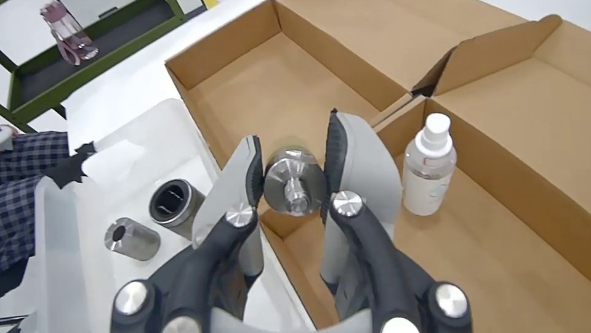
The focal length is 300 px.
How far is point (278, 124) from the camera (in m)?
0.420
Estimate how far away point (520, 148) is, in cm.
24.8
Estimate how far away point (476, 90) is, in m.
0.311
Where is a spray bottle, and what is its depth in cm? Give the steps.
Position in the image: (429, 168)
Edge pixels: (404, 162), (455, 167)
Apparent size = sqrt((455 - 404)^2 + (167 - 162)^2) = 51 px
Physical size ≈ 3.9 cm
Distance from the camera = focal length * physical size / apparent size = 300 * 3.9 / 51 = 22.9 cm
